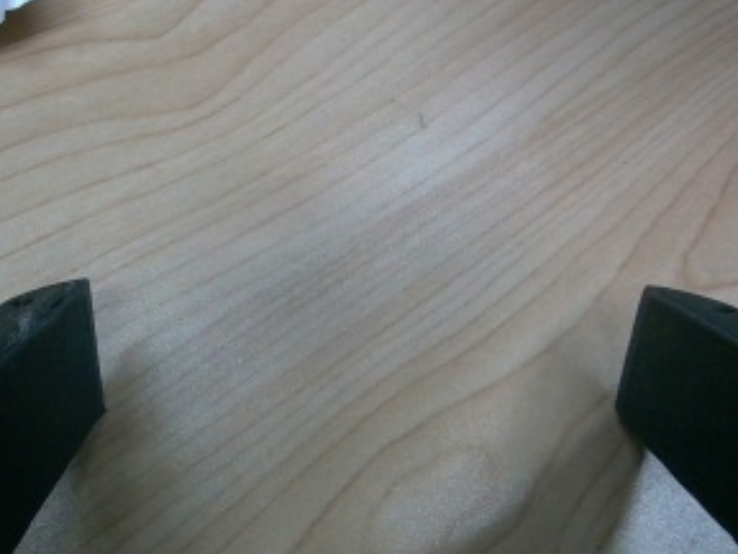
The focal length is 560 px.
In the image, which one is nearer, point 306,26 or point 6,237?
point 6,237

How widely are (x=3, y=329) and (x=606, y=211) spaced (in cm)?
11.1

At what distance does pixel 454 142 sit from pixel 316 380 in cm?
6.1

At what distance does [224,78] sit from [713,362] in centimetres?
10.9

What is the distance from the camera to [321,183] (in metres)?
0.116

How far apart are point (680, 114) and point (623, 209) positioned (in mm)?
32

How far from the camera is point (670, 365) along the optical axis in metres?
0.081

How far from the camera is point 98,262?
103mm

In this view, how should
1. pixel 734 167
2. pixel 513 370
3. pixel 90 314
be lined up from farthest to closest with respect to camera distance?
pixel 734 167, pixel 513 370, pixel 90 314

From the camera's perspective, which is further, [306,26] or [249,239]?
[306,26]

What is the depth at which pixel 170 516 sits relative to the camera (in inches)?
3.35

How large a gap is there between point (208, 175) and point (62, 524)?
0.070m

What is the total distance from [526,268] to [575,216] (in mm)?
17

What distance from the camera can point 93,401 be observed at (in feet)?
0.284

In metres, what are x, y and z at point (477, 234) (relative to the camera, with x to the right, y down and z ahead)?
(0.021, -0.008, 0.115)

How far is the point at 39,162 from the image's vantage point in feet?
0.367

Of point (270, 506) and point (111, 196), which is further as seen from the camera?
point (111, 196)

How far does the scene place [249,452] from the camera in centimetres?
9.1

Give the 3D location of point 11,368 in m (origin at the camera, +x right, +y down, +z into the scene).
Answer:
(-0.043, 0.011, 0.062)

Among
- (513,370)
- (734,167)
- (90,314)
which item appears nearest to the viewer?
(90,314)

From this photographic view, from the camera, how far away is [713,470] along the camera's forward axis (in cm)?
7.6

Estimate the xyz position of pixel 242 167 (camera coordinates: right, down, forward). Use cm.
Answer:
(-2.7, -2.3, 11.6)

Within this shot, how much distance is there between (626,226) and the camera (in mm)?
119
